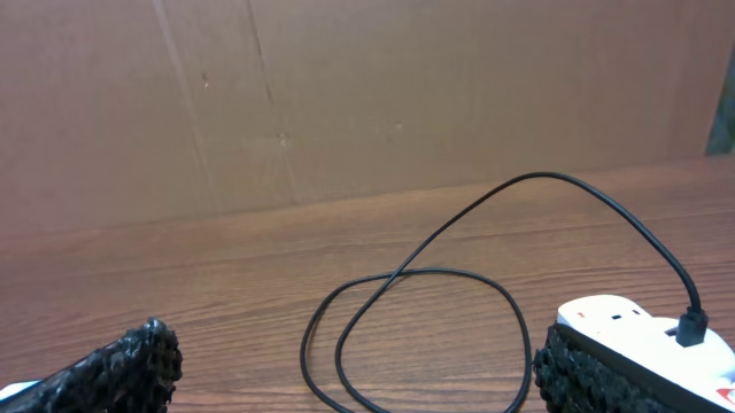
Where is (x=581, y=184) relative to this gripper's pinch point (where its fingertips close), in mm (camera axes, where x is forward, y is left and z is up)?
(175, -159, 50)

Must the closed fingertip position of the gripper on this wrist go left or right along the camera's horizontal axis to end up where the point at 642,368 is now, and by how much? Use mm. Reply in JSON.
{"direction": "right", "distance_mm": 52}

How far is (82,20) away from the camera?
55.8cm

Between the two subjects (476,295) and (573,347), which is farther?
(476,295)

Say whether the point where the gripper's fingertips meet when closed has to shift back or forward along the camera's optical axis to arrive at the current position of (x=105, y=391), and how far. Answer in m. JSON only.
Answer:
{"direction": "back", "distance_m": 0.027}

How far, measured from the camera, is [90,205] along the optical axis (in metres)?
0.686

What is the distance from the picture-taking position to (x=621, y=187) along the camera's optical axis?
1.766 ft

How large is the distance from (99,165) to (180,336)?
0.434m

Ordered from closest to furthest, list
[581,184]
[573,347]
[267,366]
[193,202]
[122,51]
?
[573,347] < [581,184] < [267,366] < [122,51] < [193,202]

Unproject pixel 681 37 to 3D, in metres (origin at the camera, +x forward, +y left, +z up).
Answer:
(0.519, -0.445, 0.235)

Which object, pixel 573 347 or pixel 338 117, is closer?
pixel 573 347

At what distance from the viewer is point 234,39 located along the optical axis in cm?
55.9

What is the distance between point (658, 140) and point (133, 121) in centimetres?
84.9

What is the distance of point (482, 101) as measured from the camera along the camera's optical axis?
1.878ft

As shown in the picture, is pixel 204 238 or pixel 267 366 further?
pixel 204 238

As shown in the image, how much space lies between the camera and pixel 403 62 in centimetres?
55.6

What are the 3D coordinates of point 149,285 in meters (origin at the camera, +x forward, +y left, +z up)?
(0.492, 0.285, -0.107)

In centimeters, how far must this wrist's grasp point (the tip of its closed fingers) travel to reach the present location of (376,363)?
25.0

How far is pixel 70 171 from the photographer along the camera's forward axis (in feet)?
2.169

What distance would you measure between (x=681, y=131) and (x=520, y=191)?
0.267 meters

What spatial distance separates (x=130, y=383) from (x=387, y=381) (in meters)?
0.263

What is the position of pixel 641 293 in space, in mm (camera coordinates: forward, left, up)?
(351, -263, -84)

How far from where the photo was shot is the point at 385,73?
1.854 feet

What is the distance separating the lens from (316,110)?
1.949 ft

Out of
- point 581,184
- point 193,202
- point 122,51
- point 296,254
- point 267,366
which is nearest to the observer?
point 581,184

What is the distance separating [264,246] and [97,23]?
42.5cm

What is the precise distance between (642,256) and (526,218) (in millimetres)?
136
